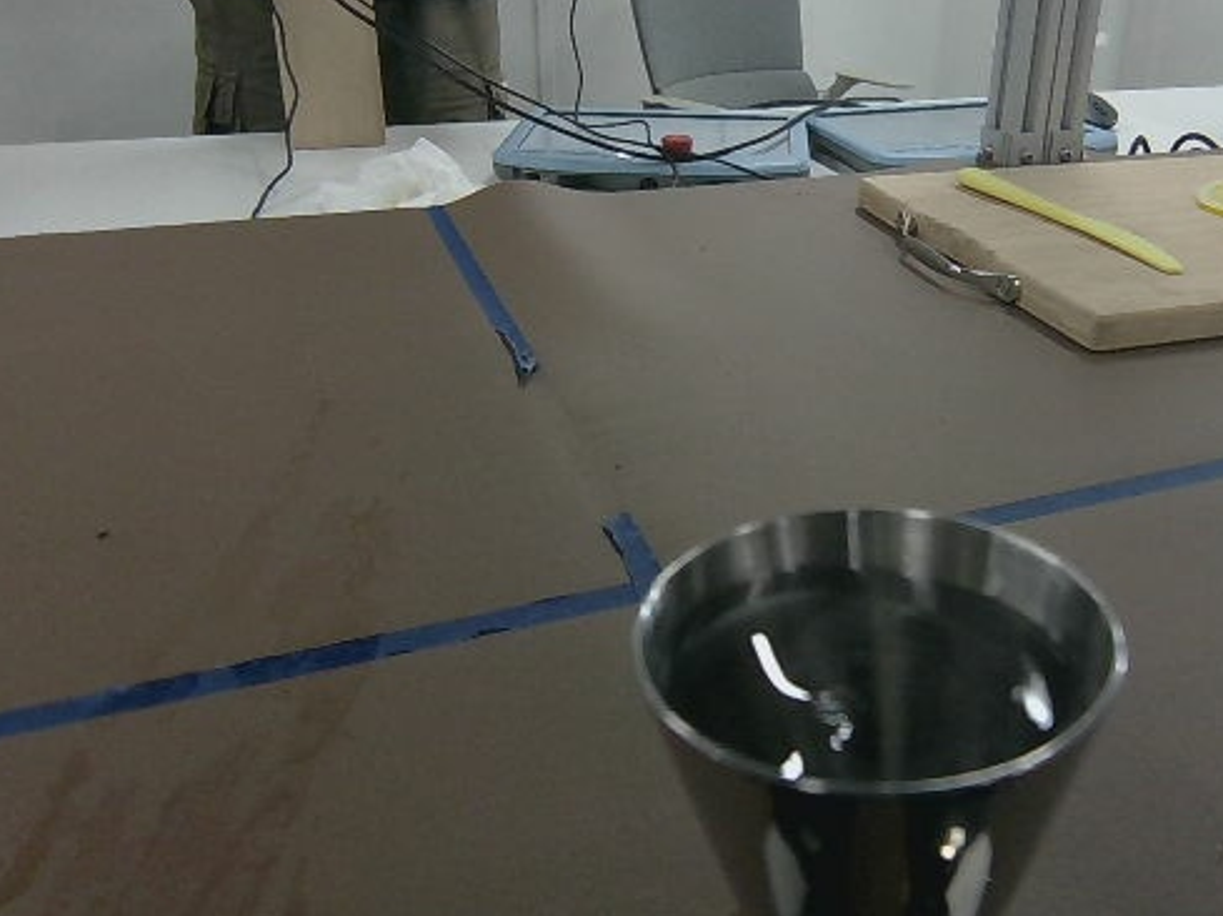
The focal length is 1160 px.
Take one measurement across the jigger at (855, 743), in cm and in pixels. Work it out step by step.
True size ≈ 6.2 cm
Opposite edges: (669, 743), (1084, 743)
Size in the image = 1084 - 669 = 415 px
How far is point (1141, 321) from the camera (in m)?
0.502
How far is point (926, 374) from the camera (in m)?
0.477
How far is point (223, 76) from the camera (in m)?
1.502
